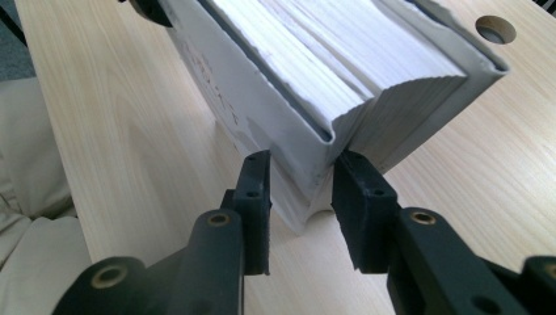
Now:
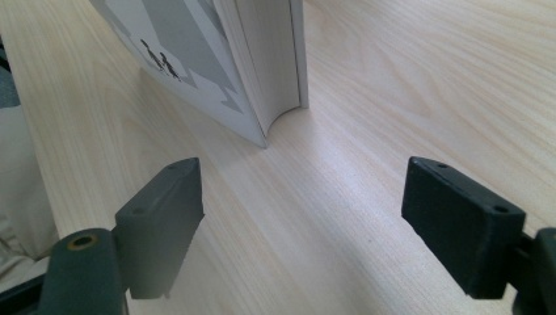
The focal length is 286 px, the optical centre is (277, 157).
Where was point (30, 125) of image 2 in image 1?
[51, 115]
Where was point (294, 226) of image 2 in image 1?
hidden
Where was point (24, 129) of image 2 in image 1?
[30, 105]
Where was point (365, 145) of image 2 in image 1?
hidden
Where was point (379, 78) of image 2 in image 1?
hidden
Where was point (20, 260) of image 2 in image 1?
[20, 218]
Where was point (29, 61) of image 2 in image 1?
[48, 54]
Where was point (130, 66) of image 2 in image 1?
[139, 79]
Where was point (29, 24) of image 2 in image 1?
[48, 16]
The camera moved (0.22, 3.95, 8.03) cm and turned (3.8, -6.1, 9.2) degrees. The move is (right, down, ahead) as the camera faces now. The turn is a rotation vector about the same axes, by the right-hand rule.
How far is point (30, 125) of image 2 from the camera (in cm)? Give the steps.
Match in image 1: (51, 115)
Lens distortion: small
With the camera's turn undone = (51, 115) rotated by (-3.8, 6.1, -9.2) degrees = (95, 168)
Shift in x = 95 − 30 = 65 px
Pixels from centre = 95 − 277 = -182 px
Depth = (focal length × move right − pixels from centre × move ahead) / shift = (286 × 0.22 − (-182) × 8.03) / 65 = (62.92 − (-1461.46)) / 65 = 1524.38 / 65 = 23.5 cm
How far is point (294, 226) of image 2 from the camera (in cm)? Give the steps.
Match in image 1: hidden, so can't triangulate
Depth ≈ 16.7 cm
